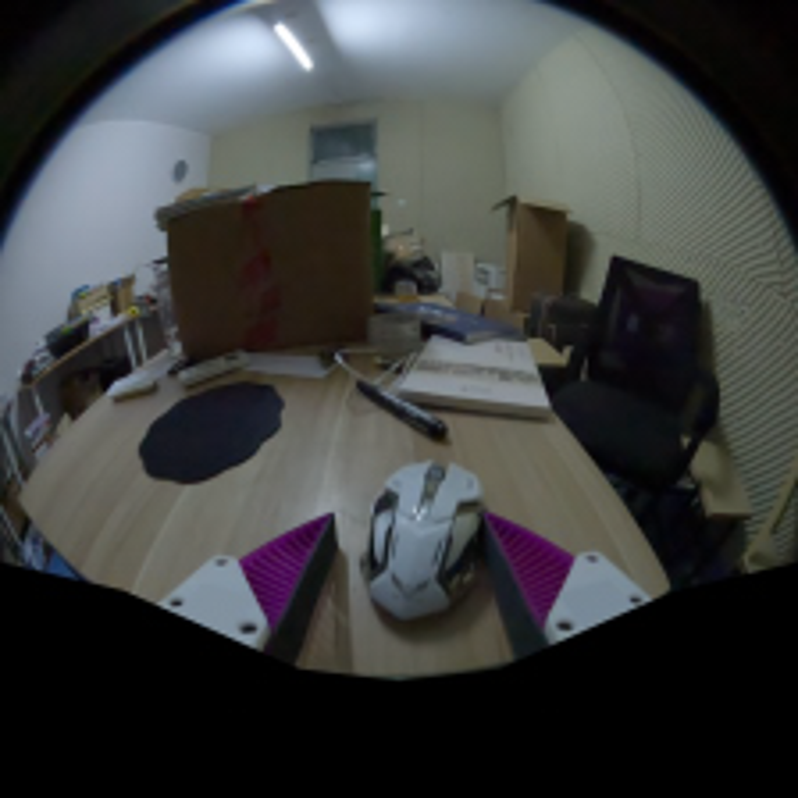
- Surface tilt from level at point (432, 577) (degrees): 41
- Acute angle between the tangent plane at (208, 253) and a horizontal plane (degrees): 90
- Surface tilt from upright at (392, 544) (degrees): 54
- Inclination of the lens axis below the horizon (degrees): 28
